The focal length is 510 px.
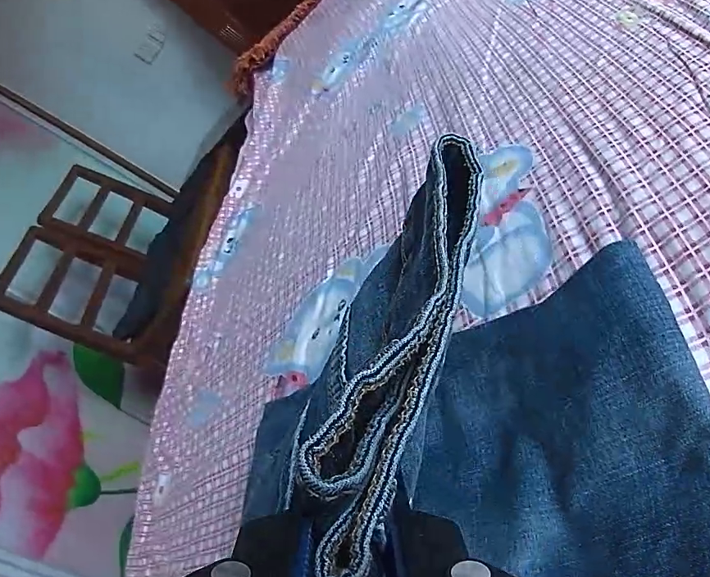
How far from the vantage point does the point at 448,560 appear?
82 mm

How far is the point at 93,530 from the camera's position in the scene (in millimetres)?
1202

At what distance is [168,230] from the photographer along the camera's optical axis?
56.08 inches

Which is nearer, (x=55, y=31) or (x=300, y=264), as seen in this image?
(x=300, y=264)

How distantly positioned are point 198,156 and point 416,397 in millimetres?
2125

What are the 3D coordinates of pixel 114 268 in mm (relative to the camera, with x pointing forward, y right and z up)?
(1420, -726, 77)

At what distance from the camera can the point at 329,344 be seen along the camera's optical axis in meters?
0.419

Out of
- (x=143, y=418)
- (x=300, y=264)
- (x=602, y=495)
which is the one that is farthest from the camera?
(x=143, y=418)

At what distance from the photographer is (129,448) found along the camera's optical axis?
57.12 inches

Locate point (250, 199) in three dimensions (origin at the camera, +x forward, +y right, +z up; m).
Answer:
(0.855, -0.178, 0.155)

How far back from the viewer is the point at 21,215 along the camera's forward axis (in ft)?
5.170

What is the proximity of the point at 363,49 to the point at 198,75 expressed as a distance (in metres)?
1.302

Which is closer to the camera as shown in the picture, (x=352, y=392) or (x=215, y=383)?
(x=352, y=392)

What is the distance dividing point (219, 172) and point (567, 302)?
139.8 centimetres

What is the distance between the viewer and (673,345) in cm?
17.7

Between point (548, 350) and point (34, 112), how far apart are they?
2.357m

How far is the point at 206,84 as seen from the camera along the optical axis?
1.887m

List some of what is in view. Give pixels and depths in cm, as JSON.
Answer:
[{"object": "wooden chair", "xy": [88, 258], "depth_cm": 139.1}]
